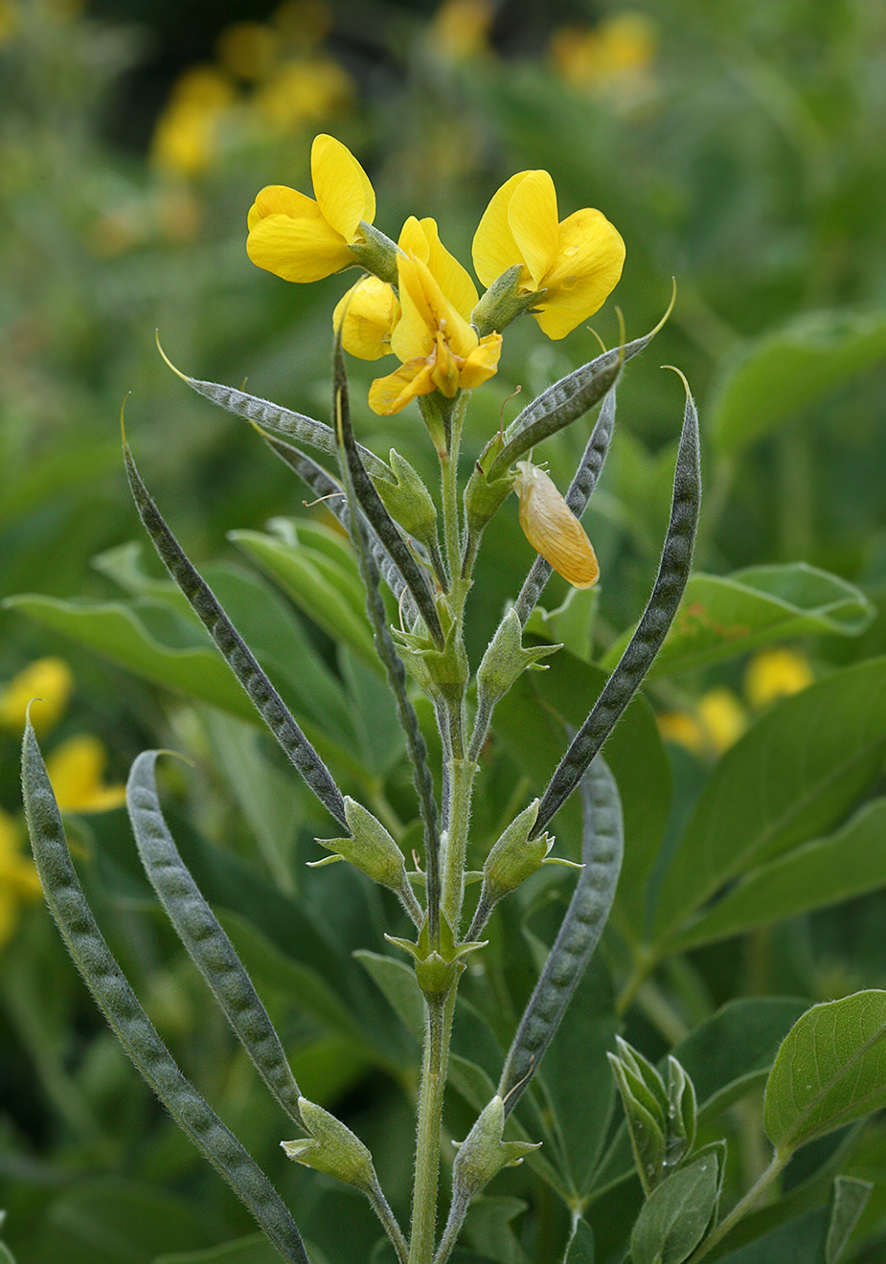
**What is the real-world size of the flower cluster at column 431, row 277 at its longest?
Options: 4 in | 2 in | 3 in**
2 in

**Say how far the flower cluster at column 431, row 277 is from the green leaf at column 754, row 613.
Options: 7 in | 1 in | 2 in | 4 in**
4 in

